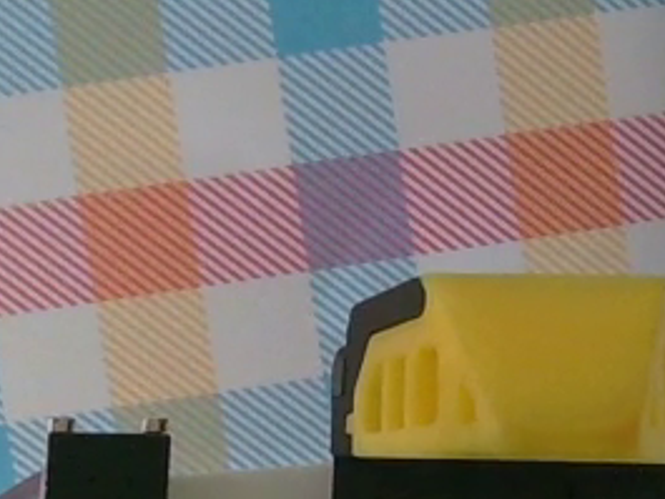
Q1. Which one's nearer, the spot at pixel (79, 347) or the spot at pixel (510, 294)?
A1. The spot at pixel (510, 294) is nearer.

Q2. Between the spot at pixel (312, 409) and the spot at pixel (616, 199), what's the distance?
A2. Somewhere around 0.304 m.

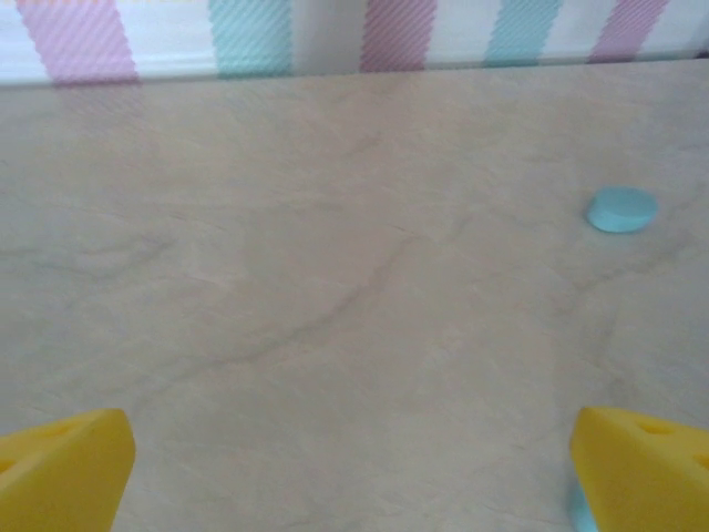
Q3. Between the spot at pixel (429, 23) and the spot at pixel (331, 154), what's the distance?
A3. Somewhere around 0.236 m.

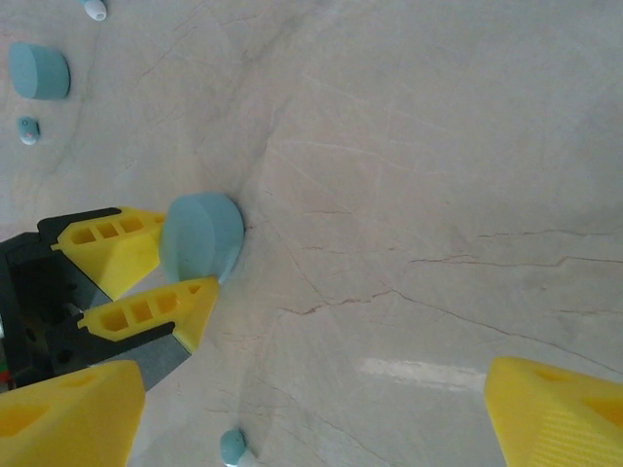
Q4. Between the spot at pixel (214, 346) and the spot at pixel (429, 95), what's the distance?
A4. Somewhere around 0.192 m.

